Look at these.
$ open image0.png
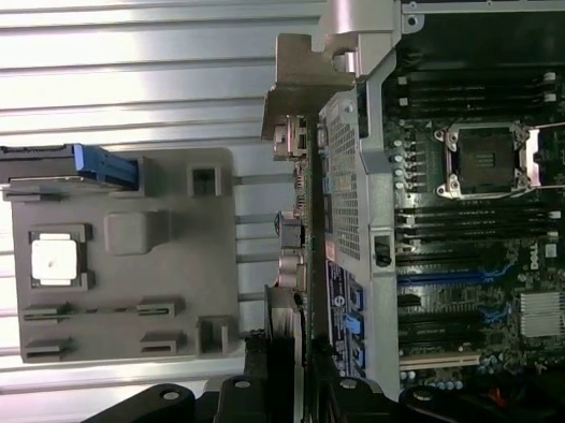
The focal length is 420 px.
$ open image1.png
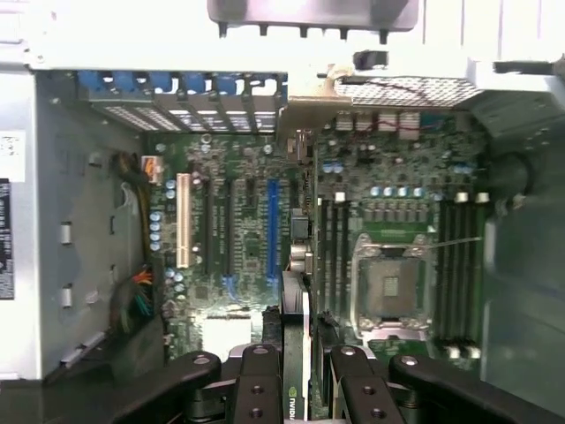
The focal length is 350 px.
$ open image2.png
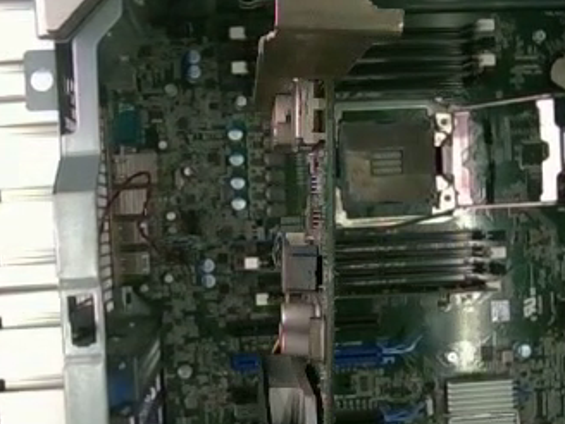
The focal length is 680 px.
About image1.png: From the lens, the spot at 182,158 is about 32.3 cm away.
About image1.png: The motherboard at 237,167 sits 32.6 cm from the camera.
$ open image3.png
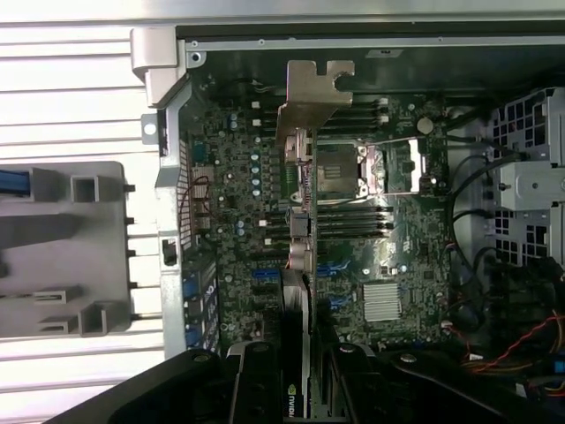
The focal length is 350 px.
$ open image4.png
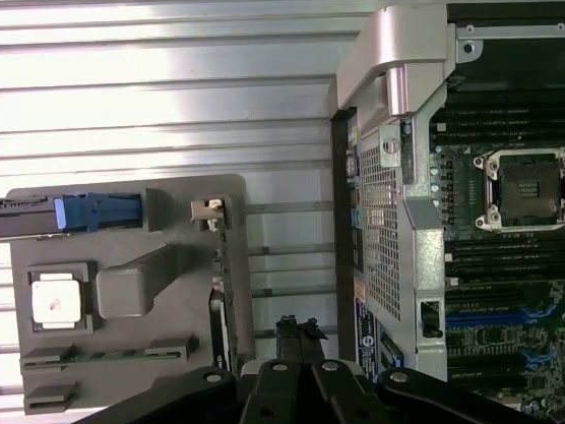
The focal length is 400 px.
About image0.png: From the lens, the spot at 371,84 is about 28.4 cm away.
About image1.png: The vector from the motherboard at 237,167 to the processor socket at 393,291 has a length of 19.0 cm.
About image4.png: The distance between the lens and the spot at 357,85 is 25.9 cm.
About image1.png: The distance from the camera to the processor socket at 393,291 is 33.4 cm.
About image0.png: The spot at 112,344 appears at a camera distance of 41.1 cm.
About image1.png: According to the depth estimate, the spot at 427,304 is 33.6 cm from the camera.
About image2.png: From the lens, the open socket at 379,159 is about 41.6 cm away.
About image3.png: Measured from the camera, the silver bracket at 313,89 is 12.3 cm away.
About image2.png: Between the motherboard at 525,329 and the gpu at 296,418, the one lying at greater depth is the motherboard.
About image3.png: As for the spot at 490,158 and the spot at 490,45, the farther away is the spot at 490,158.
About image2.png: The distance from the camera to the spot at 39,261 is 42.3 cm.
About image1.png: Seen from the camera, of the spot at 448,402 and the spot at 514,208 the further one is the spot at 514,208.
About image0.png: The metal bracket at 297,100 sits 13.5 cm from the camera.
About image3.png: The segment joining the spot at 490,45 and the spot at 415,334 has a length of 32.2 cm.
